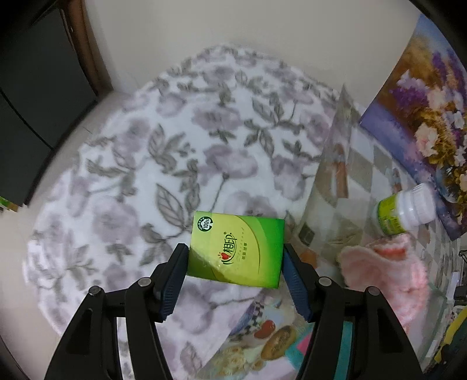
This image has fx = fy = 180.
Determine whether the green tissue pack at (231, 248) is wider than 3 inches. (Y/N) N
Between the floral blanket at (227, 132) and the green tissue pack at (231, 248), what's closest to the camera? the green tissue pack
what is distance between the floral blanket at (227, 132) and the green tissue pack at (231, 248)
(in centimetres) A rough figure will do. 17 centimetres
